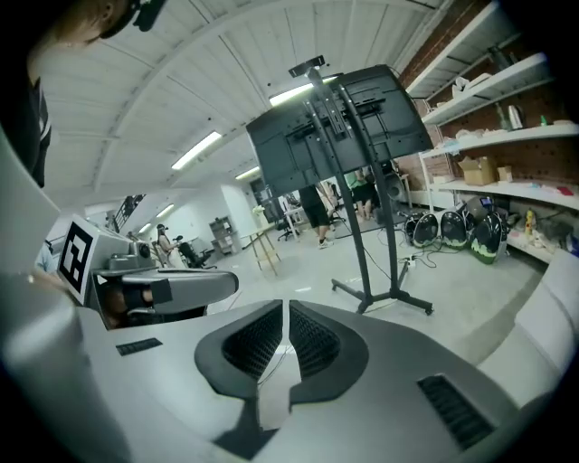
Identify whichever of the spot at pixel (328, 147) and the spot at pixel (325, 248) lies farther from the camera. the spot at pixel (325, 248)
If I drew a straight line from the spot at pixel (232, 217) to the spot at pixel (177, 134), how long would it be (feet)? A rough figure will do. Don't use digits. nine feet
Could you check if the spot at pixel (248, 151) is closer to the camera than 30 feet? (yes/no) yes
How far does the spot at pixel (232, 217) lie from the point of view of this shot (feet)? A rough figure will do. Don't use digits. fourteen feet
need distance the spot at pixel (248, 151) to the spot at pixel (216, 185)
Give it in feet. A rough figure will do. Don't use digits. five feet
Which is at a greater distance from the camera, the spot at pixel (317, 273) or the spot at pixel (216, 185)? the spot at pixel (216, 185)
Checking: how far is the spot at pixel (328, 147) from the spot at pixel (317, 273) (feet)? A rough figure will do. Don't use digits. five feet
